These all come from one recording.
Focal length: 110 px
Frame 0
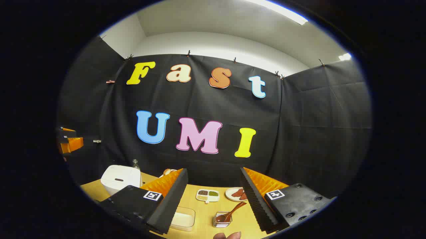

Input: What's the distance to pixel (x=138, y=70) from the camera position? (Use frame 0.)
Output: roughly 0.722 m
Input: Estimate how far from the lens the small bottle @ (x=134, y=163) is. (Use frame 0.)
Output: roughly 0.592 m
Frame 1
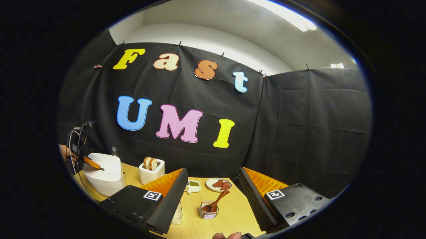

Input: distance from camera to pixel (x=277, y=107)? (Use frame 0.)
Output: roughly 1.027 m
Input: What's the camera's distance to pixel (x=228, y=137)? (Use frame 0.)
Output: roughly 0.899 m
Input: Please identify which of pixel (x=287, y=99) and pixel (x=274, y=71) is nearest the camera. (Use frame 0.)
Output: pixel (x=287, y=99)
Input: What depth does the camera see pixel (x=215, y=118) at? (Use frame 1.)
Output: roughly 0.957 m
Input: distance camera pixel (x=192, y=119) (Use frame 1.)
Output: roughly 0.881 m
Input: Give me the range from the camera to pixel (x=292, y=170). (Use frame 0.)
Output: roughly 0.660 m
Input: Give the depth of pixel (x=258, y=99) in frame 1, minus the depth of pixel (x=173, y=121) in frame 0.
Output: 0.331 m
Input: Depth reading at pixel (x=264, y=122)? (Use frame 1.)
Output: roughly 1.077 m
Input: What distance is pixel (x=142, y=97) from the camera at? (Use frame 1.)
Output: roughly 0.717 m
